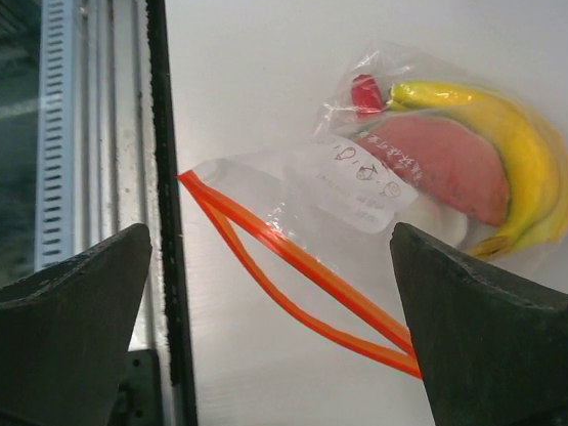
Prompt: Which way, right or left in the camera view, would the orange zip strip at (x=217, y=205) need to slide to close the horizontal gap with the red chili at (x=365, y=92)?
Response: Right.

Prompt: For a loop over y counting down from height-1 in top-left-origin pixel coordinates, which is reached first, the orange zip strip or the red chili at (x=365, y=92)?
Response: The orange zip strip.

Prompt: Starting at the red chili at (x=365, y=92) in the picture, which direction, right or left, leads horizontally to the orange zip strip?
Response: Left.

